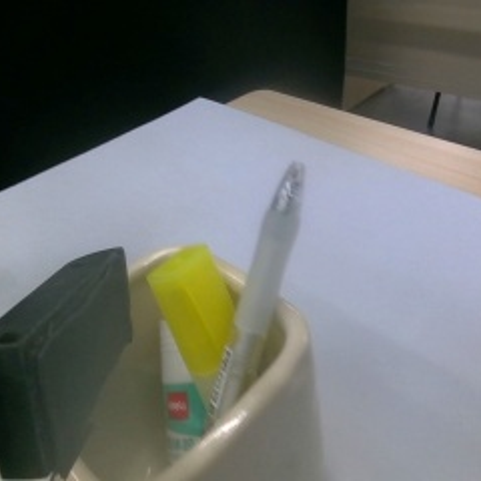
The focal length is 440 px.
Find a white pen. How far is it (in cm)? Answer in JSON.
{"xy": [231, 373], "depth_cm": 14.0}
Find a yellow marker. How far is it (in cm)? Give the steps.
Location: (187, 281)
Opposite edges: (173, 333), (233, 305)
Size in pixels = sqrt((233 - 173)^2 + (333 - 305)^2) = 66 px
Real size ≈ 2.3 cm
Depth = focal length * real size / size in pixels = 440 * 2.3 / 66 = 15.3 cm
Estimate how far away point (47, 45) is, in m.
0.714
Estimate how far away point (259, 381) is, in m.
0.123
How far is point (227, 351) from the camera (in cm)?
14.4
